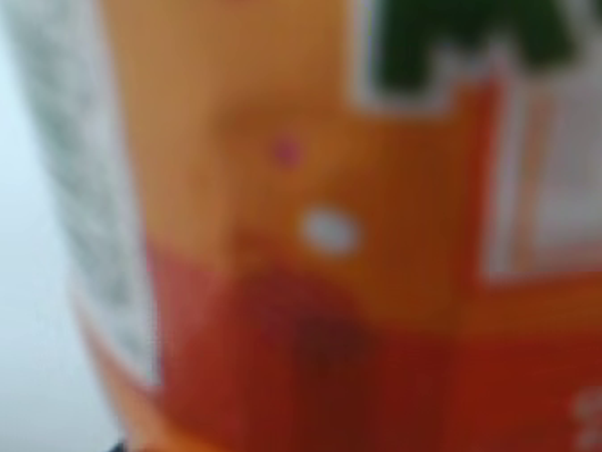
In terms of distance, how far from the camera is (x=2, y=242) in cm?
21.2

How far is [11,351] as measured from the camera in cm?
18.9

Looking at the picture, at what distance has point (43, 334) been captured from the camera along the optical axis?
192mm

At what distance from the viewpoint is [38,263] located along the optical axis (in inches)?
8.13

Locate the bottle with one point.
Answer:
[447, 263]

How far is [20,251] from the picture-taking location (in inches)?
8.26

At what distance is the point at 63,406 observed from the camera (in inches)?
7.02
